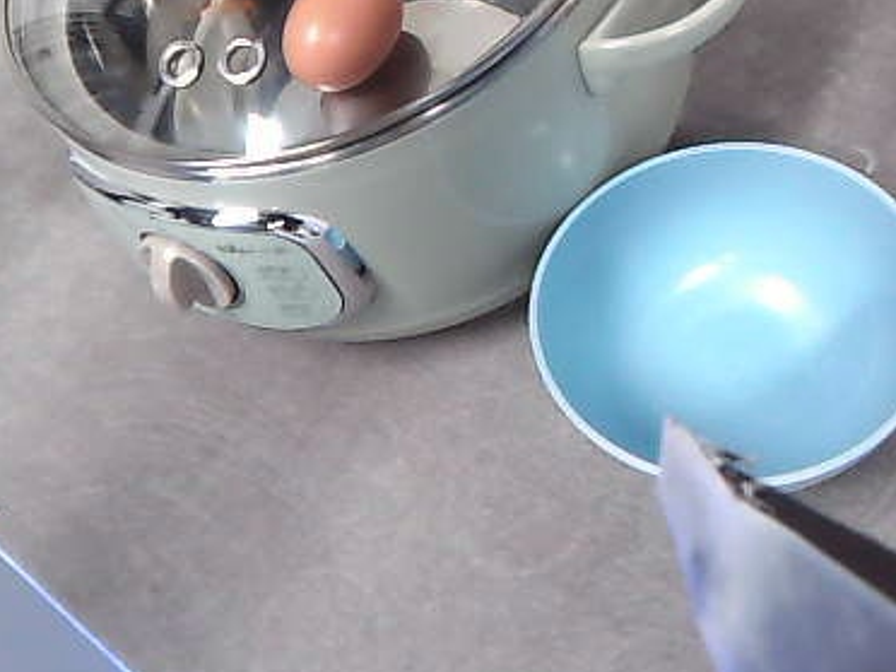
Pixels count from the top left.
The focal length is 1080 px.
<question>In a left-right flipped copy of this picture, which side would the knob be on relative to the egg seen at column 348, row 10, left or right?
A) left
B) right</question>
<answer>B) right</answer>
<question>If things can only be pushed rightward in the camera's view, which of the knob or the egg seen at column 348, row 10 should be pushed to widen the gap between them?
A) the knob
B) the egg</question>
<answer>B) the egg</answer>
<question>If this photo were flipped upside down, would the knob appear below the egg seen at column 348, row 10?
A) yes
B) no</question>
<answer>B) no</answer>
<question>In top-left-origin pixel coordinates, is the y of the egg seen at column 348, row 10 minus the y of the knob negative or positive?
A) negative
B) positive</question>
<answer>A) negative</answer>
